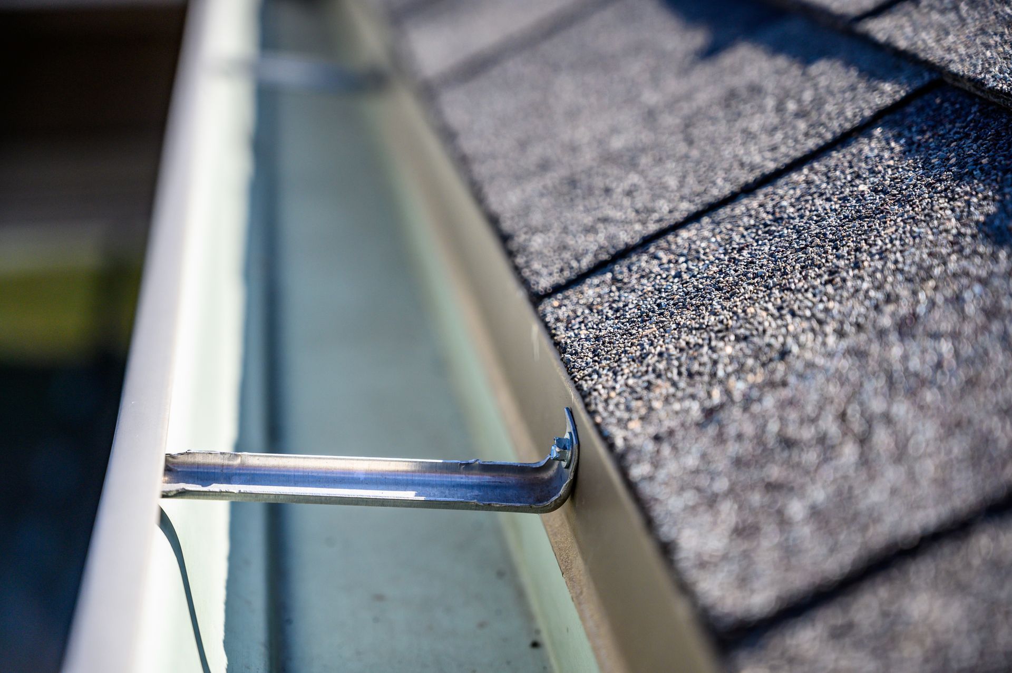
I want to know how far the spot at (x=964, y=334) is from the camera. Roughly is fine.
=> around 25 cm
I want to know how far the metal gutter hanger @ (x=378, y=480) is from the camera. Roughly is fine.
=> around 29 cm
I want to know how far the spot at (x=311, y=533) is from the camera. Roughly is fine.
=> around 37 cm
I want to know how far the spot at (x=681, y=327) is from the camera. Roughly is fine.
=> around 29 cm
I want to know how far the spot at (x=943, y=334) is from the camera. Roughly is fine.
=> around 25 cm
